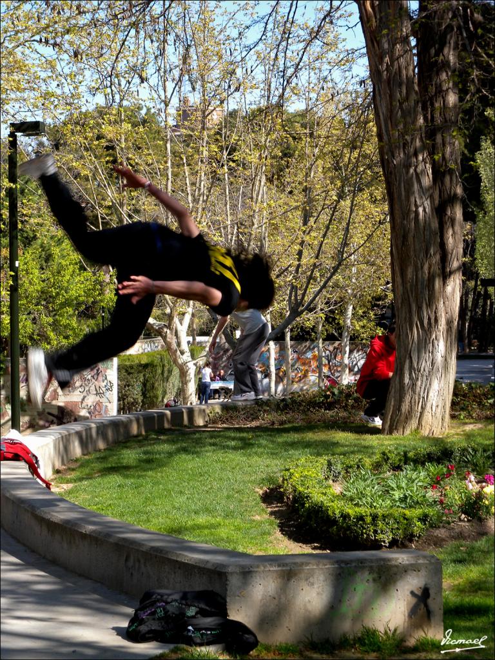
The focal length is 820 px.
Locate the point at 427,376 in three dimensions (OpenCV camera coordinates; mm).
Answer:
(2514, 652, 11383)

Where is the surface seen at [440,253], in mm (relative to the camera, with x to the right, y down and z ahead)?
(2740, -1084, 11578)

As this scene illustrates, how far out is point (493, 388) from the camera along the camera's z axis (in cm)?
1427

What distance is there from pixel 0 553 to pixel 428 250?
6.91 metres

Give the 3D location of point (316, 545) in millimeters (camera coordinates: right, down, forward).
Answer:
(626, 1966, 7438)

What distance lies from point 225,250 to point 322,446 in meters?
7.02

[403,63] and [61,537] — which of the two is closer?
[61,537]

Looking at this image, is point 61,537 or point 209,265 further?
point 61,537

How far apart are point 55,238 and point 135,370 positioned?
6.11 metres

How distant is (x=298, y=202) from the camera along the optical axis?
18062mm

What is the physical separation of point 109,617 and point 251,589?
1.20m

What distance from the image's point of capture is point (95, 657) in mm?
5020

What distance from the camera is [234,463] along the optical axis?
10.5 meters

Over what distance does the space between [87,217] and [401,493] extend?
452 centimetres

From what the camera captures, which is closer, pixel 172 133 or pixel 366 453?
pixel 366 453

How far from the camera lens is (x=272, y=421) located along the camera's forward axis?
47.3 feet

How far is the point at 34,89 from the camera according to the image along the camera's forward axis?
45.7 feet

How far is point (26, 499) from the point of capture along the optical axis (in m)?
8.11

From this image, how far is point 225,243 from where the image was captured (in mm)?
13570

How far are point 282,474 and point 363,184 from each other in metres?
5.19

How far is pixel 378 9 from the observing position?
34.6 ft

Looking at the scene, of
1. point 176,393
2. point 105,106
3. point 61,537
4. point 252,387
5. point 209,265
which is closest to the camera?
point 209,265

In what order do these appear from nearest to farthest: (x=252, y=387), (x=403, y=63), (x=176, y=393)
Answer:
(x=252, y=387), (x=403, y=63), (x=176, y=393)
